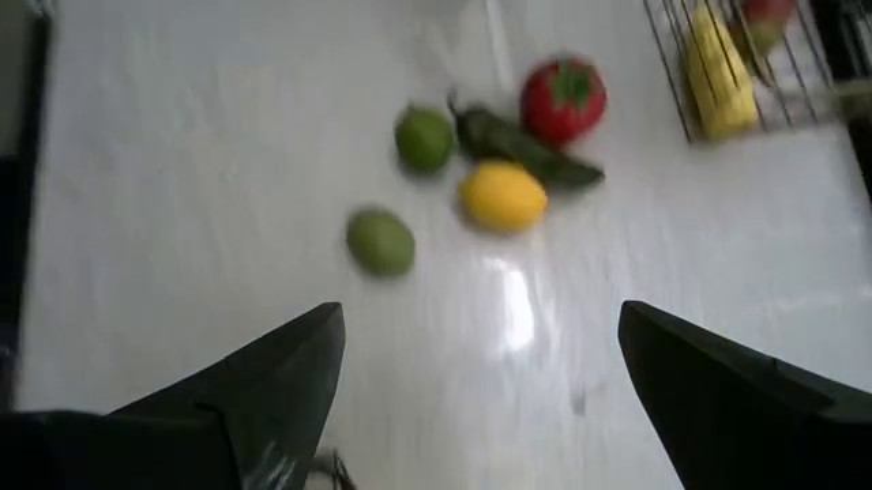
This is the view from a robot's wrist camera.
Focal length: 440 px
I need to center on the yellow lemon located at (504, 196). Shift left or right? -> Right
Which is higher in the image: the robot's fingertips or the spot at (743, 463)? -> The robot's fingertips
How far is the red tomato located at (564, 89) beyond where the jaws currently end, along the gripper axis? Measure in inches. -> ~10.5 inches
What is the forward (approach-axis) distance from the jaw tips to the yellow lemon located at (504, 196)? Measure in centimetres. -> ~23.2 centimetres
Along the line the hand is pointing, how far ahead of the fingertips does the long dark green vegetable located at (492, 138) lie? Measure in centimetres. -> ~26.6 centimetres
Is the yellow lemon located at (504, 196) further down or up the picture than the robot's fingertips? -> Up
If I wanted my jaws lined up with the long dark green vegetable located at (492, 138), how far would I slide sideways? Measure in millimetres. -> 28 millimetres to the right
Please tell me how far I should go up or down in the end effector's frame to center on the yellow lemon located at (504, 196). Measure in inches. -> 1.0 inches down
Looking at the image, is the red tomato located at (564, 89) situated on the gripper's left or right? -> Right
